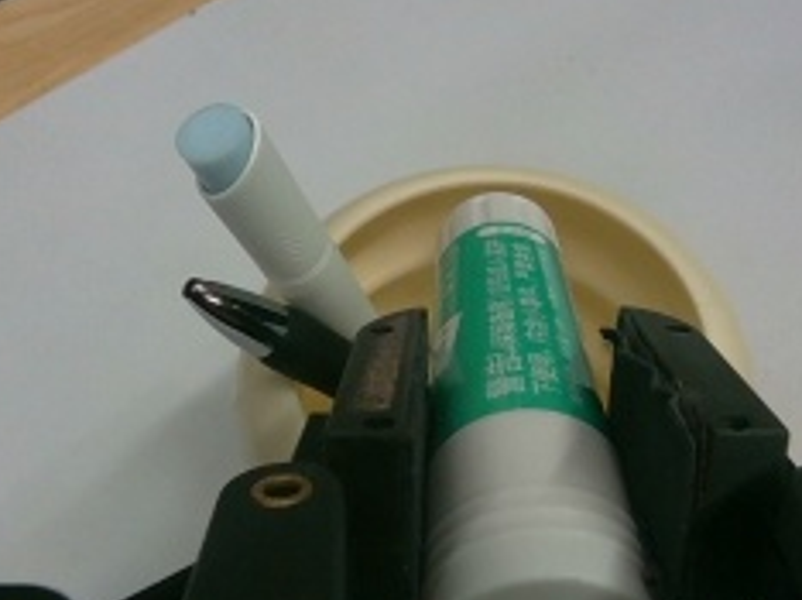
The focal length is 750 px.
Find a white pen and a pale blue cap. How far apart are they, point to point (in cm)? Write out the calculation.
White pen: pixel (251, 197), depth ≈ 10.5 cm
Pale blue cap: pixel (217, 132), depth ≈ 9.9 cm
Offset across the image ≈ 0.8 cm
Depth offset = 10.5 − 9.9 = 0.6 cm
Total distance = √(offset across the image² + depth offset²) = √(0.8² + 0.6²) = 1.0 cm
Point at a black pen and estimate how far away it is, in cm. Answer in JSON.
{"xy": [269, 327], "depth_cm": 12.1}
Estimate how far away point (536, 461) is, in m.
0.08
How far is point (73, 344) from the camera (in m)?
0.25
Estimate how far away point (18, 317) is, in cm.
25.1
